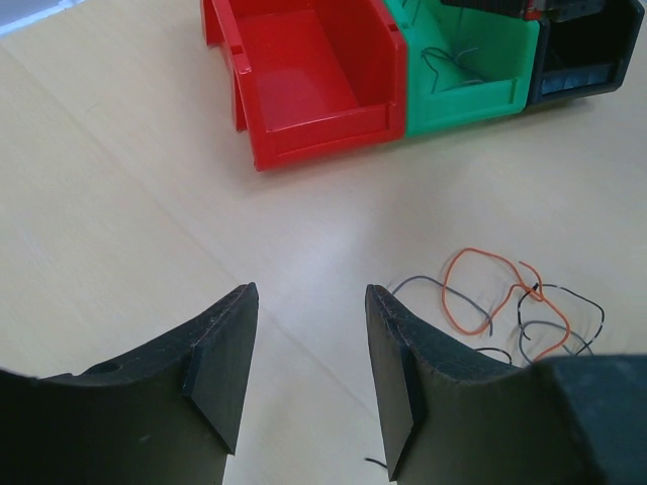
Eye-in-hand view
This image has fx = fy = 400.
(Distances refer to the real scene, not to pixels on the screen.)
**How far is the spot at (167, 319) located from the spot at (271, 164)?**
12.7 centimeters.

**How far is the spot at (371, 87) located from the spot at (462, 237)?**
14.3 centimeters.

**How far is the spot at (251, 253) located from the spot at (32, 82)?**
21.5 centimeters.

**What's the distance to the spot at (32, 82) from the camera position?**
29.8 centimeters.

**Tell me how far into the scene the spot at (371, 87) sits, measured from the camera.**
32.1 centimeters.

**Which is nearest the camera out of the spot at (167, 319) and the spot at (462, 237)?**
The spot at (167, 319).

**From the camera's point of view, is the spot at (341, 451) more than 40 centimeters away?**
No.

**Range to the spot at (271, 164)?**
28.1 centimeters.

